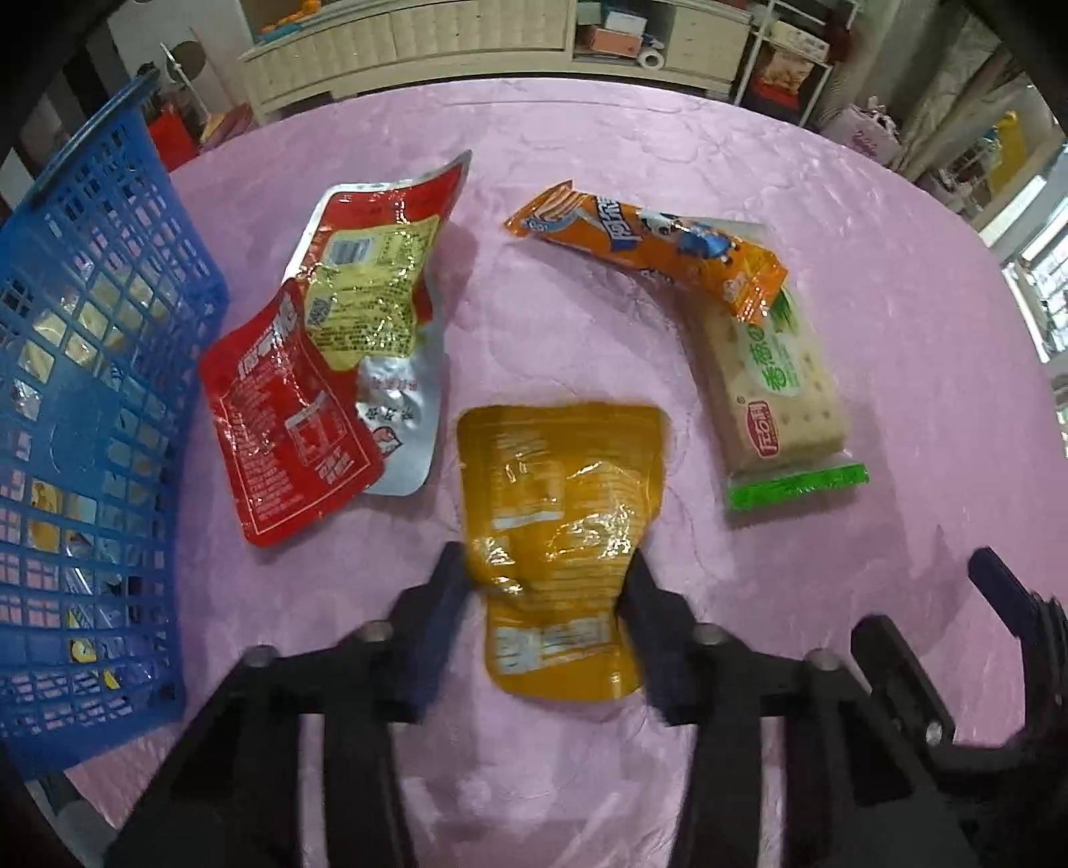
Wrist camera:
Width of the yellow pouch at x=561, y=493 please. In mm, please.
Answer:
About 47 mm across.
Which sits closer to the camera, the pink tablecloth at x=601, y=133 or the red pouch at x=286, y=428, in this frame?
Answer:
It looks like the red pouch is nearer.
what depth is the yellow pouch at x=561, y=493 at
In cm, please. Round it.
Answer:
Maybe 11 cm.
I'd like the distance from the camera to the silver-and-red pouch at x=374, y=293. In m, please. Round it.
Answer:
0.13 m, roughly.
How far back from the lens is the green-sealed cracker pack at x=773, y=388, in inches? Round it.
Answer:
The depth is 5 in.
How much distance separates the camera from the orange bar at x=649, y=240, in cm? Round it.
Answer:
Approximately 12 cm.
